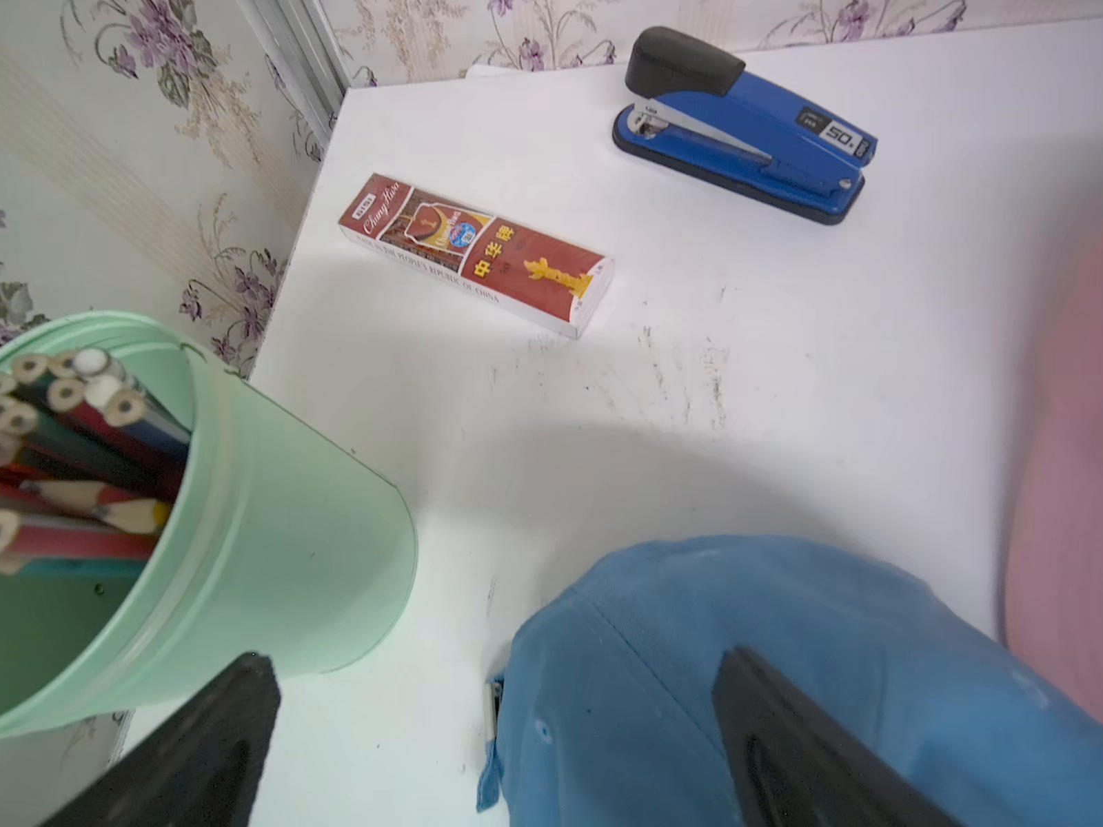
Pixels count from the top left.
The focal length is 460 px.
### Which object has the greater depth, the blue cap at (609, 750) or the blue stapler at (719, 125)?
The blue stapler.

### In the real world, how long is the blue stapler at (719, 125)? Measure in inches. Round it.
About 6 inches.

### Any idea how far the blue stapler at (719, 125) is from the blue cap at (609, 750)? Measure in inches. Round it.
About 12 inches.

